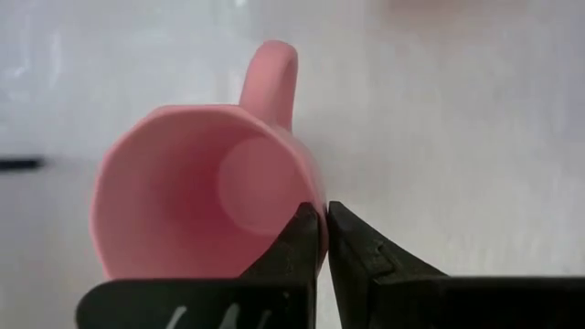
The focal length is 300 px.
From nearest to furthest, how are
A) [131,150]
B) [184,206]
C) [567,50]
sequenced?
[131,150] < [184,206] < [567,50]

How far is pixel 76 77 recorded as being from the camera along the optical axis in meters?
0.242

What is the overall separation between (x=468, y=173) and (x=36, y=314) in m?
0.383

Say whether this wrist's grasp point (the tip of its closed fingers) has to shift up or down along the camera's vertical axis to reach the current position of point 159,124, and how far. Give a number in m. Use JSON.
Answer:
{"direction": "up", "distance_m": 0.035}

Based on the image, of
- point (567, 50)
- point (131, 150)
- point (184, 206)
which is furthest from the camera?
point (567, 50)

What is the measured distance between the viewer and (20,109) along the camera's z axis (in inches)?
9.63

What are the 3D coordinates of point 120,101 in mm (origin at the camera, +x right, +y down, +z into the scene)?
(-144, -54, 243)

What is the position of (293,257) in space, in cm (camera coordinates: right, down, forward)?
(0.0, 2.0, 6.5)

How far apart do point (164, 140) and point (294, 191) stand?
0.201 ft

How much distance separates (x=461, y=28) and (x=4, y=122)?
38.2 cm

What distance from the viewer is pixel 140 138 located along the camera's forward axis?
107 millimetres

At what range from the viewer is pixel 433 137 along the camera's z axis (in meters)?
0.237

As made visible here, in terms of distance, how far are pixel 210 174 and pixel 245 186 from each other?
18mm

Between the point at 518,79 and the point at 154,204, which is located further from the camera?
the point at 518,79

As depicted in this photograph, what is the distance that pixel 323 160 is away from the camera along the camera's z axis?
24.0 centimetres

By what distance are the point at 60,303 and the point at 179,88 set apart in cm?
21.1

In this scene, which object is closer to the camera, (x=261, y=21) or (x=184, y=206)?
(x=184, y=206)

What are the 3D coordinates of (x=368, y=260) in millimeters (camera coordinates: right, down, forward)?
(16, 20, 64)

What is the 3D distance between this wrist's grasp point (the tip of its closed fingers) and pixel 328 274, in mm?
153

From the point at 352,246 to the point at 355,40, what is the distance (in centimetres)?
20.6

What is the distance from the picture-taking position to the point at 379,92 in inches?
9.31

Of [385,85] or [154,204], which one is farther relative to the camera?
[385,85]

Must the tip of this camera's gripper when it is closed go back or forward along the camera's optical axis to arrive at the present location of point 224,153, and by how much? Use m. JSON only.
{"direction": "forward", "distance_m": 0.033}

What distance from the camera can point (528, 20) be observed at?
0.230 metres

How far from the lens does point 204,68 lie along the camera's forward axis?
239 millimetres

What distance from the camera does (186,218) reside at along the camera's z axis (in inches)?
5.32

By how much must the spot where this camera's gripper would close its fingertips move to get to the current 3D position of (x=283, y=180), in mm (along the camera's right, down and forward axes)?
(-15, -13, 32)
